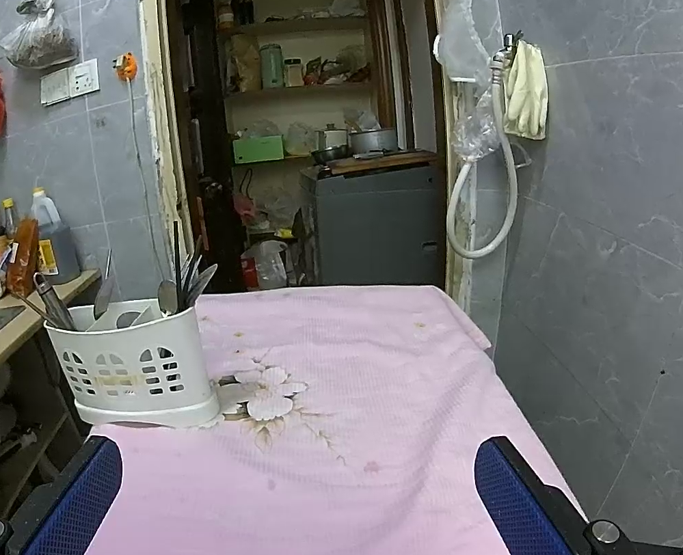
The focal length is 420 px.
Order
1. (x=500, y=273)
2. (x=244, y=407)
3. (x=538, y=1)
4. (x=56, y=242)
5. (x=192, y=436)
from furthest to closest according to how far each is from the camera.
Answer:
(x=500, y=273) > (x=56, y=242) > (x=538, y=1) > (x=244, y=407) > (x=192, y=436)

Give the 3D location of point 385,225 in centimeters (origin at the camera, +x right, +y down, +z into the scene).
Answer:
(14.5, -17.1, 138.3)

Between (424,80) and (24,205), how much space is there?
1.539m

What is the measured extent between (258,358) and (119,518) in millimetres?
283

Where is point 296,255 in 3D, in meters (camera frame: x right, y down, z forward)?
(-0.216, -0.105, 2.026)

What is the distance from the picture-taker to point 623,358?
577 millimetres

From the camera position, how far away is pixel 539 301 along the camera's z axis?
876 mm

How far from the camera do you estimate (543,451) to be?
354mm

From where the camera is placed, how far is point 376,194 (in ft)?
4.424

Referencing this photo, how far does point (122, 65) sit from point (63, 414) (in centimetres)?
93.7

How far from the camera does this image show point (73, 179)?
88.3 cm

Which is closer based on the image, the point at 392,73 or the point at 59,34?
the point at 59,34

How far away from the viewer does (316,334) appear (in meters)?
0.593

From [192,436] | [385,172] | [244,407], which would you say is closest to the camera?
[192,436]

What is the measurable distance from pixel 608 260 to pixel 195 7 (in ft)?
5.779

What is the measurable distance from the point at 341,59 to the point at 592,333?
1.916 m

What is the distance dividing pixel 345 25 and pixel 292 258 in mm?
1302

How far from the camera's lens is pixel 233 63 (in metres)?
1.947

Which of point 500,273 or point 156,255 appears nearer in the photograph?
point 156,255

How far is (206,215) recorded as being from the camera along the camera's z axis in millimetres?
1737

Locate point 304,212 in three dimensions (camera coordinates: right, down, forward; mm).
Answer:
(-143, -260, 1655)

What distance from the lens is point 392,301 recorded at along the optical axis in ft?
2.243

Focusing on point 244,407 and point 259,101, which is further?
point 259,101
